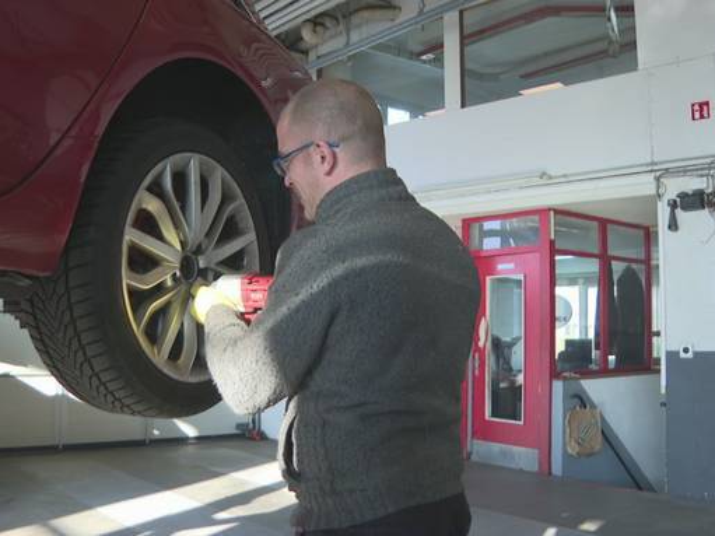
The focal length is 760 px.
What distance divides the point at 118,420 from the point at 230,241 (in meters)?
8.50

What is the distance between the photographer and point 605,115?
7.38 m

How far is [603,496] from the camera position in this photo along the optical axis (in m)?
6.98

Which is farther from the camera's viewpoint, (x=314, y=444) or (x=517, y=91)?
(x=517, y=91)

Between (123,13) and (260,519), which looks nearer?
(123,13)

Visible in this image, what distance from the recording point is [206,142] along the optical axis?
1.84 meters

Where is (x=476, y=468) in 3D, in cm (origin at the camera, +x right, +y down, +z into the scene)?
(129, 218, 837)

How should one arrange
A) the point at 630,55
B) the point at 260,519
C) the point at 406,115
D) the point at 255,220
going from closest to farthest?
the point at 255,220
the point at 260,519
the point at 630,55
the point at 406,115

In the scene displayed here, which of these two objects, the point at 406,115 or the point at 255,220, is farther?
the point at 406,115

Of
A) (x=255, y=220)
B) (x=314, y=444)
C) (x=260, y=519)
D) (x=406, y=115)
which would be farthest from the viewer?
(x=406, y=115)

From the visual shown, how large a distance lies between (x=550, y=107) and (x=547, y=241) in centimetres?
145

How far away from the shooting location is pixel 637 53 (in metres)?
7.29

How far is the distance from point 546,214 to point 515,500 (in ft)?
10.2

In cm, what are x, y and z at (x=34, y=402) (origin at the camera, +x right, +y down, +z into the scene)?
(-387, 161, 893)

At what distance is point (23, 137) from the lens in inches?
52.0

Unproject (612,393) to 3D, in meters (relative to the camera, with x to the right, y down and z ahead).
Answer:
(2.87, 1.42, 8.76)

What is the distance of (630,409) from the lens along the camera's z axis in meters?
8.96

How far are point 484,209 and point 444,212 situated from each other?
55cm

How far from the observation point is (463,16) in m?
8.95

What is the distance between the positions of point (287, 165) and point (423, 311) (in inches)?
16.8

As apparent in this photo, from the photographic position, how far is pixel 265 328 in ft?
4.48

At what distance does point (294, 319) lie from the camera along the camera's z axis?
1.35 meters

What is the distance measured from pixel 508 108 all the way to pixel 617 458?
4.03 meters
